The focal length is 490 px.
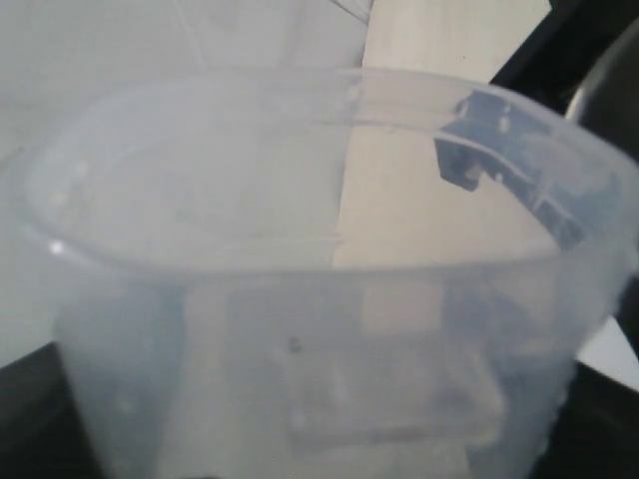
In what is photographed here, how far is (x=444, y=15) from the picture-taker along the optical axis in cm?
67.5

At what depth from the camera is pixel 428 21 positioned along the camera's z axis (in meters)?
0.711

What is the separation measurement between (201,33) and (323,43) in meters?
0.232

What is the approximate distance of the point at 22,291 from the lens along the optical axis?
0.383 metres

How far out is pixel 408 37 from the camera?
2.441 ft

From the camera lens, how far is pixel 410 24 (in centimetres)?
75.8

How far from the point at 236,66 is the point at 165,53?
9.5 centimetres

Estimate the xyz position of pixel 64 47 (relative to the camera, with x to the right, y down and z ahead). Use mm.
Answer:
(-283, -190, 555)

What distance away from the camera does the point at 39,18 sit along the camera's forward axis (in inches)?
22.36

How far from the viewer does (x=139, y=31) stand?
628 mm

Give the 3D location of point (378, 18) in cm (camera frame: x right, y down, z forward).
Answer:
(11.0, -36.0, 89.4)

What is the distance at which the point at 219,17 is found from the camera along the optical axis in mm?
730

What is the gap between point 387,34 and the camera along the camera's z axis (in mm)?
826

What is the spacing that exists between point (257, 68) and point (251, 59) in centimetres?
1.5

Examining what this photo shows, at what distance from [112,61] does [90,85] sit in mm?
51

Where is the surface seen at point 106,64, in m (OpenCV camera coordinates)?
(-0.243, -0.176, 0.570)
